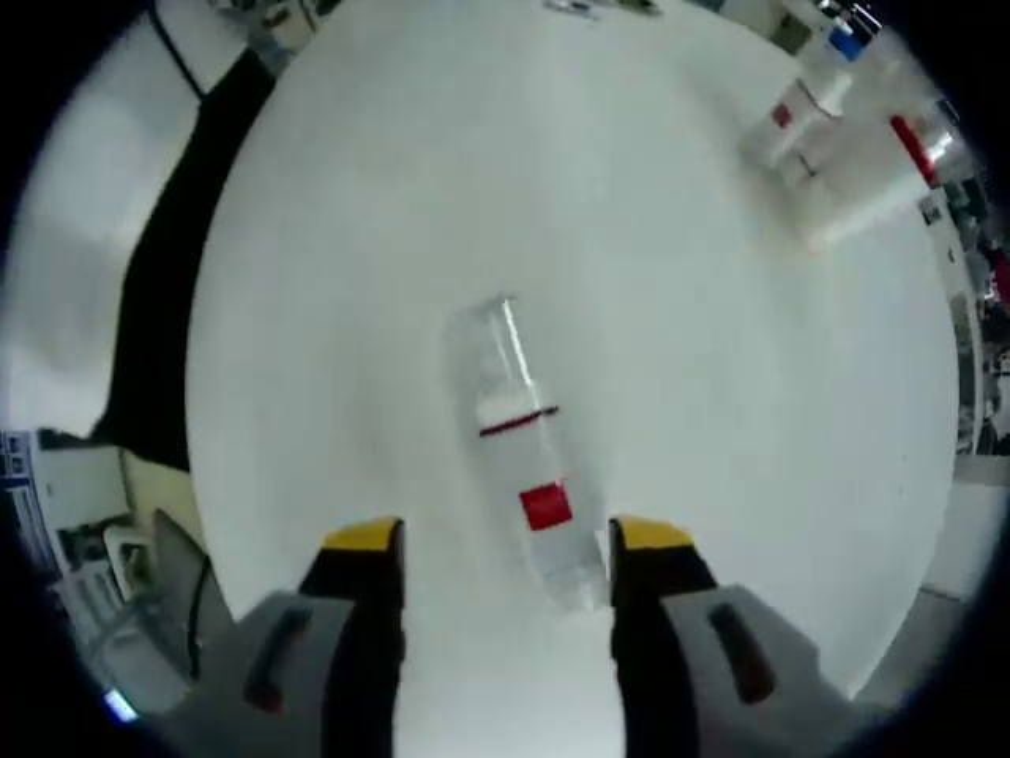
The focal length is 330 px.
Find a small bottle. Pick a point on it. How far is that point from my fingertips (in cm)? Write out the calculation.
Where the fingertips would meet: pixel (534, 510), depth ≈ 12.8 cm
Small bottle: pixel (521, 449), depth ≈ 13.1 cm
Forward = object depth − fingertip depth = 13.1 − 12.8 = 0.3 cm
Right of the fingertips ≈ -0.5 cm
Down from the fingertips ≈ -2.6 cm
Straight-line distance = √(forward² + right² + down²) = √(0.3² + (-0.5)² + (-2.6)²) = 2.7 cm
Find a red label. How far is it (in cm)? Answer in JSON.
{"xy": [545, 504], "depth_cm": 12.8}
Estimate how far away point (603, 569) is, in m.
0.13
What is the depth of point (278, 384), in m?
0.13
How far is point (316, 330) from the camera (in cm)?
13.4
